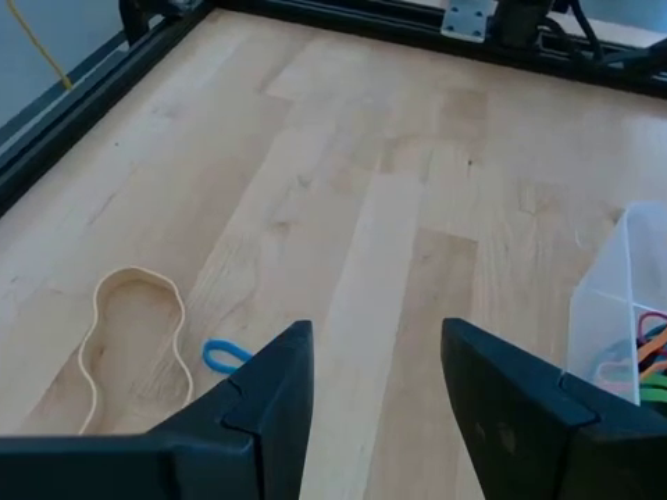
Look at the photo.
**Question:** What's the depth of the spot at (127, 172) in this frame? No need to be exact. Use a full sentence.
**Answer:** The distance between the lens and the spot at (127, 172) is 37 cm.

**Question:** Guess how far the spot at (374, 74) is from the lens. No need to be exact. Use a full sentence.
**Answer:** The distance from the camera to the spot at (374, 74) is 49 cm.

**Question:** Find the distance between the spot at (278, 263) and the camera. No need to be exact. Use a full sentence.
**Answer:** The camera is separated from the spot at (278, 263) by 33 cm.

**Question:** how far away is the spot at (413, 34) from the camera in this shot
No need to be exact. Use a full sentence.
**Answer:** In camera coordinates, the spot at (413, 34) has a depth of 53 cm.

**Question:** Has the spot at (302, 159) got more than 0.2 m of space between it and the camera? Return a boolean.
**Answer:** true

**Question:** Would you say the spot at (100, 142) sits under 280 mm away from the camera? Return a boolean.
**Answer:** false

